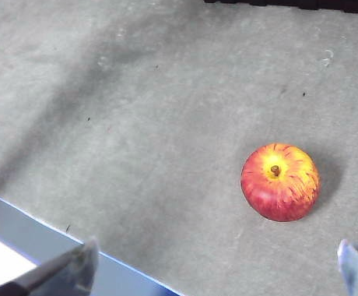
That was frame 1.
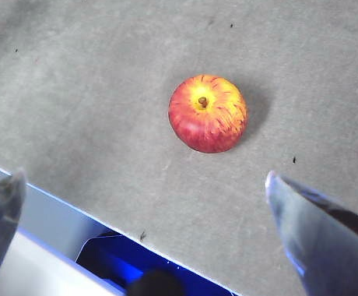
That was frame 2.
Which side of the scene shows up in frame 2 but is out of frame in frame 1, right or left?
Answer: Right.
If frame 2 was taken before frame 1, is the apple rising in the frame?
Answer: No.
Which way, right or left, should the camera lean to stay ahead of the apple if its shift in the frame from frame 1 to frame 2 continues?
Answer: Left.
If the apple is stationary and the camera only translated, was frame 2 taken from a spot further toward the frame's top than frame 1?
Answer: No.
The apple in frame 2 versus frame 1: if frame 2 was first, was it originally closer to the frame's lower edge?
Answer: No.
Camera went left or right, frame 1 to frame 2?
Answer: Right.
